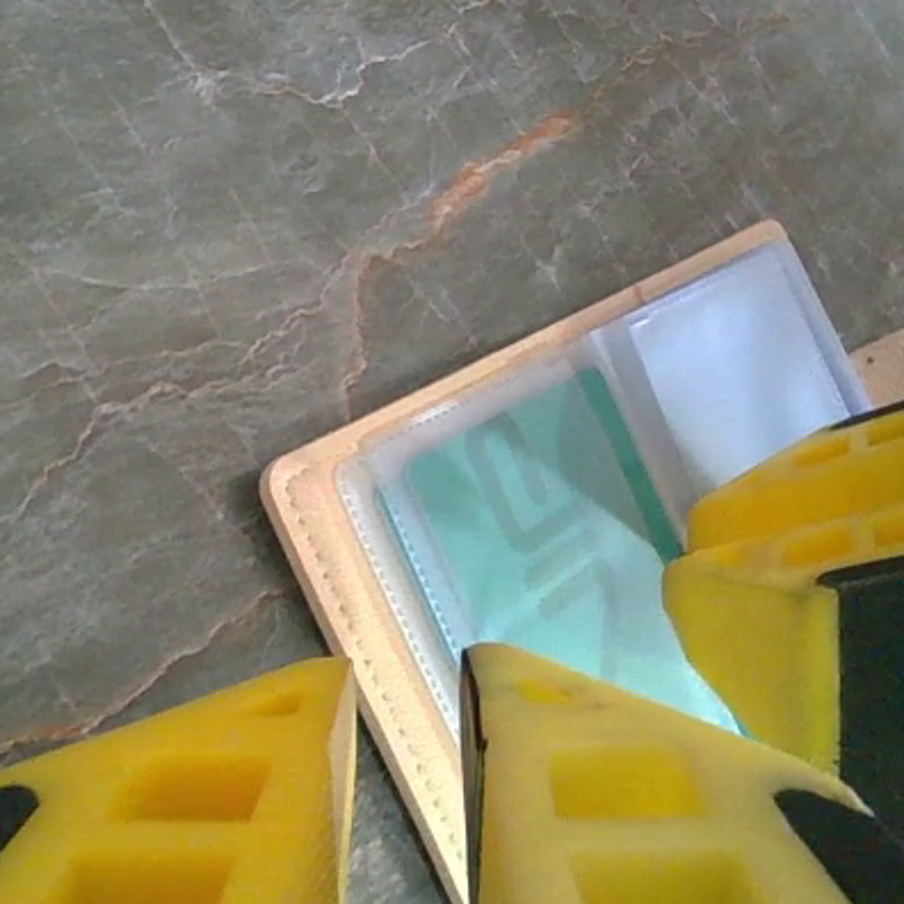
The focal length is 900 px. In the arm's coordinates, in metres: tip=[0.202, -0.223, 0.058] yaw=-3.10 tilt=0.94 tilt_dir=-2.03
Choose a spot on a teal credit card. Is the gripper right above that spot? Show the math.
Teal credit card: at (533, 530)
Where the gripper would land: (231, 690)
Offset right in the image ≈ 0.053 m
Offset up in the image ≈ 0.026 m
Image right, in the arm's axes = (cos(yaw), sin(yaw)) = (cos(-3.10), sin(-3.10)) = (-0.999, -0.042)
Image up, in the arm's axes = (-sin(yaw), cos(yaw)) = (0.042, -0.999)
Move = offset right × image right + offset up × image up = 0.053 × (-0.999, -0.042) + 0.026 × (0.042, -0.999) = (-0.052, -0.028) m
New position = tip + move = (0.202, -0.223) + (-0.052, -0.028) = (0.150, -0.251) m
Distance to move = √((-0.052)² + (-0.028)²) = 0.059 m
Lined up (within 0.02 m)? 0.059 ≥ 0.02, so no
